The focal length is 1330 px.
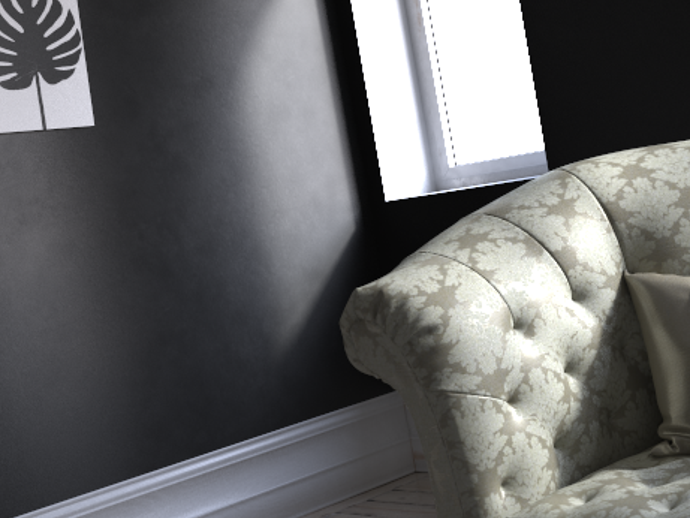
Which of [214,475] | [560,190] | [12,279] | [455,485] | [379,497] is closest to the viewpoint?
[455,485]

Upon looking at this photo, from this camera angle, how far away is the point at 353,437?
203 inches

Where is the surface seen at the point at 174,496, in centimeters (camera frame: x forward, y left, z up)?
(458, 58, -81)

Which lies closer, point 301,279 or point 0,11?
point 0,11

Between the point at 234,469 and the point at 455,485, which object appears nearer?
the point at 455,485

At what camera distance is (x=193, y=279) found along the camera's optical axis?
4.72 m

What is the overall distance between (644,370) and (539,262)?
0.39m

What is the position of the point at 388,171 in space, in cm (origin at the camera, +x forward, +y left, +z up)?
(529, -17, 35)

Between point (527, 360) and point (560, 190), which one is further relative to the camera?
point (560, 190)

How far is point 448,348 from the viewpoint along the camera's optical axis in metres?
2.91

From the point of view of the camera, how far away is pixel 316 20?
17.1 feet

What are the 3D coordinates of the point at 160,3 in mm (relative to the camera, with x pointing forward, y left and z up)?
(4711, 659, 914)

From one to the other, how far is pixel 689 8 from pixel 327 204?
5.42ft

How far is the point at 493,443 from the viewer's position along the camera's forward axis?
2900 millimetres

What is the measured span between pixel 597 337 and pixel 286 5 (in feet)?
7.93

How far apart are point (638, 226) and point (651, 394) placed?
41 cm

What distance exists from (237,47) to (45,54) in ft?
2.71

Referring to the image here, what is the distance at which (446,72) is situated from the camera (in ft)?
17.6

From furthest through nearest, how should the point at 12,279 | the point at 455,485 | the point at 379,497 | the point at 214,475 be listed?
1. the point at 379,497
2. the point at 214,475
3. the point at 12,279
4. the point at 455,485

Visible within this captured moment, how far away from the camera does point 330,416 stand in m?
5.10

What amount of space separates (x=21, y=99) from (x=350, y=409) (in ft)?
5.81

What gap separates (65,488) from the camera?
4318 mm

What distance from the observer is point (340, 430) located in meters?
5.11
